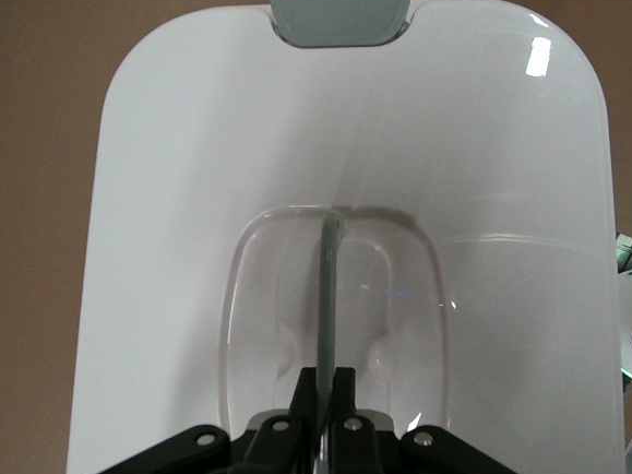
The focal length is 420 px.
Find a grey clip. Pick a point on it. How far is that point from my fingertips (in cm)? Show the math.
Where the fingertips would meet: at (326, 393), depth ≈ 16.4 cm
Grey clip: at (362, 14), depth ≈ 18.1 cm
Ahead = object depth − fingertip depth = 18.1 − 16.4 = 1.7 cm
Right of the fingertips ≈ 1.5 cm
Down from the fingertips ≈ -15.6 cm
Distance = √(ahead² + right² + down²) = √(1.7² + 1.5² + (-15.6)²) = 15.8 cm
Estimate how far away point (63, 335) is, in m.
0.452
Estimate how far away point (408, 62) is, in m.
0.184
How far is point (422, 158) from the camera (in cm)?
19.0
